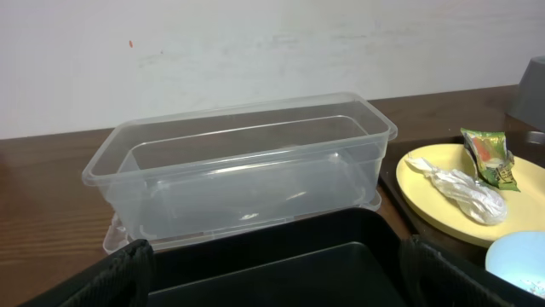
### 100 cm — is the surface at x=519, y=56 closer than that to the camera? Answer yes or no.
Yes.

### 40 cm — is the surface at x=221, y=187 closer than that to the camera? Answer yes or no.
Yes.

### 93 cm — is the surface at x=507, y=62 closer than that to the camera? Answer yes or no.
Yes.

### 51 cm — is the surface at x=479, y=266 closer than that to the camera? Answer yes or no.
Yes.

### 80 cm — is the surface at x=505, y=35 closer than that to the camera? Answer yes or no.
Yes.

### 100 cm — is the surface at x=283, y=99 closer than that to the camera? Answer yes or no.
Yes.

